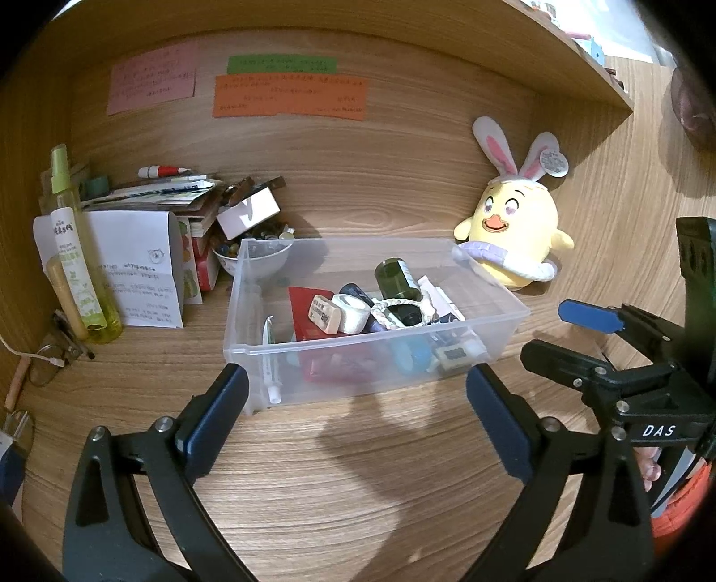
The spot at pixel <218, 394> appears at a camera distance of 3 inches.
The spot at pixel <563, 328> appears at a camera distance of 13 inches.
The spot at pixel <162, 260> appears at a camera distance of 8 inches.
